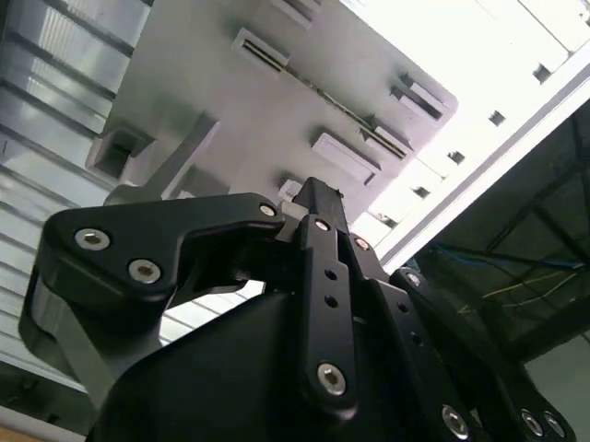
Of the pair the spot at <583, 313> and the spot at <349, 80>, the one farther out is the spot at <583, 313>.
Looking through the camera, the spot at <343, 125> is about 279 millimetres away.
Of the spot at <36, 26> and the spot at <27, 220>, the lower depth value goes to the spot at <36, 26>.
